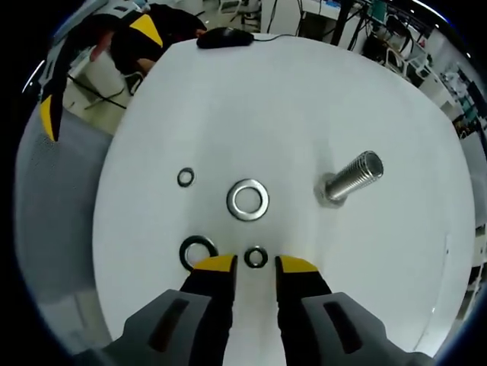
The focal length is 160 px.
Find the true width of the small washer at (x=256, y=257). 1.9 cm
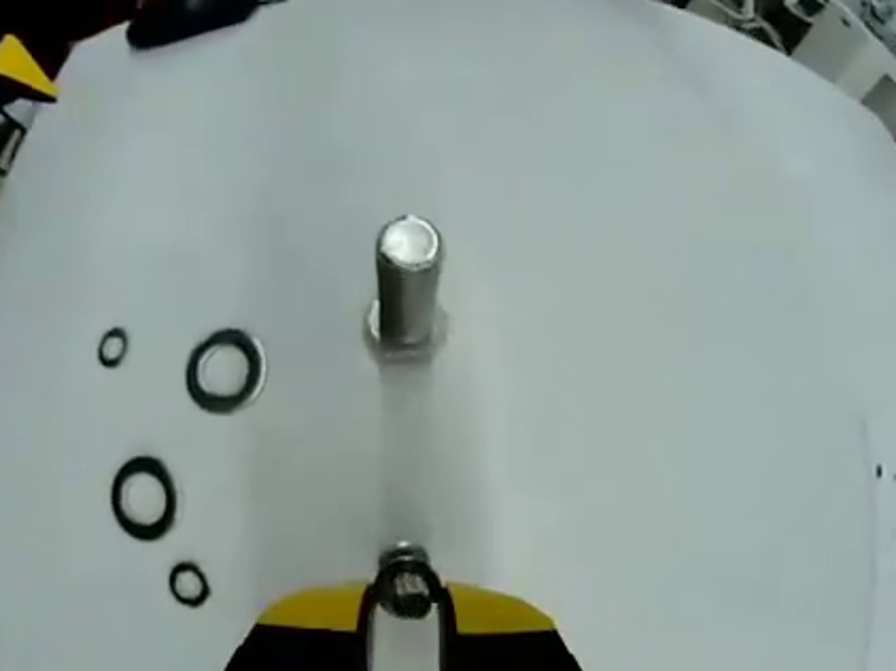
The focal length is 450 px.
Find the true width of the large bolt at (x=408, y=287). 1.8 cm
